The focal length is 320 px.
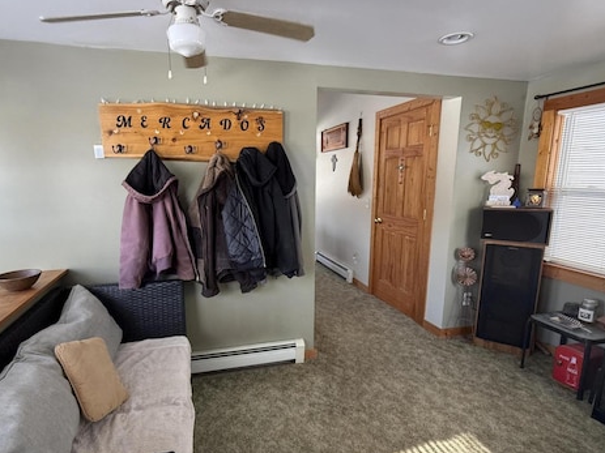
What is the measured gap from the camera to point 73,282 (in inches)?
78.0

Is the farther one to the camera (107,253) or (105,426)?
(107,253)

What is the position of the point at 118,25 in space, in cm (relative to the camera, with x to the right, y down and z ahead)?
(-97, -105, 161)

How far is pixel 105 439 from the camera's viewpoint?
1.18 meters

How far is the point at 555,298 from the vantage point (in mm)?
2771

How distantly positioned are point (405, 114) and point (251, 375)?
2.84 m

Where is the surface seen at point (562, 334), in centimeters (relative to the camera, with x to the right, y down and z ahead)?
(174, 75, 236)

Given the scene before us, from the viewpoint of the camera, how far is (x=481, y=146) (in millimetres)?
2887

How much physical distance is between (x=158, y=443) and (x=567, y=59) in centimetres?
334

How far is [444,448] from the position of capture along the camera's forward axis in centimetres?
181

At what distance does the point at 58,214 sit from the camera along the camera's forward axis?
190cm

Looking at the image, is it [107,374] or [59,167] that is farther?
[59,167]

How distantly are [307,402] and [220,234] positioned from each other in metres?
1.26

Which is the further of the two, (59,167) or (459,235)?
(459,235)

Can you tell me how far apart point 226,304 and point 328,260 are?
298 cm

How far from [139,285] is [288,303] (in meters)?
1.11

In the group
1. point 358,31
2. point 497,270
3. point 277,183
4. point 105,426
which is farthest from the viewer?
point 497,270

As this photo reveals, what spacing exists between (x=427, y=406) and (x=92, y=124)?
282 cm

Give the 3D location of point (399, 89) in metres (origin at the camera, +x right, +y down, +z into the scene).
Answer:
(0.71, -1.04, 2.57)

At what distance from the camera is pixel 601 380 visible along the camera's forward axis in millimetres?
2089

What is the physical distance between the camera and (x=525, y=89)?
9.65ft

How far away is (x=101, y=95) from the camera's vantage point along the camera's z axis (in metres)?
1.91

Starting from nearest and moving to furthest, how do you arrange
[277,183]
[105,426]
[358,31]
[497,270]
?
[105,426] < [358,31] < [277,183] < [497,270]
